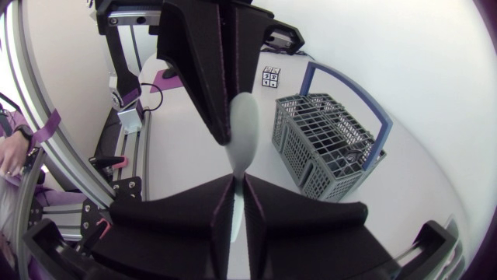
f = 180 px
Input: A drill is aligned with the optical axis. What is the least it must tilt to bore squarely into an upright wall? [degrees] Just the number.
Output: 45
